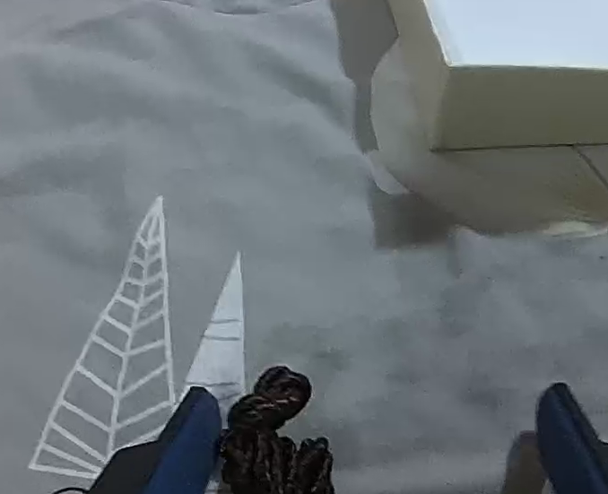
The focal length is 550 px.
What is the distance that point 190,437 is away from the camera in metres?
0.100

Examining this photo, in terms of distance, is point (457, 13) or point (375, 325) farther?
point (457, 13)

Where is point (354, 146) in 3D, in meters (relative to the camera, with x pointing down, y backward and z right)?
(-0.029, -0.158, 0.014)

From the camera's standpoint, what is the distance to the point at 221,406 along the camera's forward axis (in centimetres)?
12.3

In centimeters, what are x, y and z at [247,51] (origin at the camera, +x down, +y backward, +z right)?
(-6.6, -18.1, -2.0)

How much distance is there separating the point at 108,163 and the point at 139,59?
0.047 metres

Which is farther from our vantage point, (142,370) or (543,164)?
(543,164)

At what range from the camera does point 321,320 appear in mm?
133

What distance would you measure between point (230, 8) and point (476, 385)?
0.158 meters

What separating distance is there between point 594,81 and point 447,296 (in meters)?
0.071

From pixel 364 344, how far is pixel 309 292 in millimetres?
19

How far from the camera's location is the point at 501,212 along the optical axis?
146mm

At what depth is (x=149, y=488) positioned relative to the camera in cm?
7.9

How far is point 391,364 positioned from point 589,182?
0.274 feet

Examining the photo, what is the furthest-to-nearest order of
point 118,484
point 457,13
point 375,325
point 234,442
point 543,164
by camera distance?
point 457,13 → point 543,164 → point 375,325 → point 234,442 → point 118,484

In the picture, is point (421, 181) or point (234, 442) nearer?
point (234, 442)

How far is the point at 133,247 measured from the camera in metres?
0.145

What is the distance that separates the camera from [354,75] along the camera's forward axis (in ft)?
0.567

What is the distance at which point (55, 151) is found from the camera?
0.163 metres

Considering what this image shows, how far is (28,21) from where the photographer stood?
202 millimetres

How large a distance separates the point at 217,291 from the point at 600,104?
0.117m

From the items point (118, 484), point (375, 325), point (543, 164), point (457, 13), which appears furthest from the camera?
point (457, 13)

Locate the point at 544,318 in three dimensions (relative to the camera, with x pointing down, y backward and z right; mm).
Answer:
(18, -130, 60)
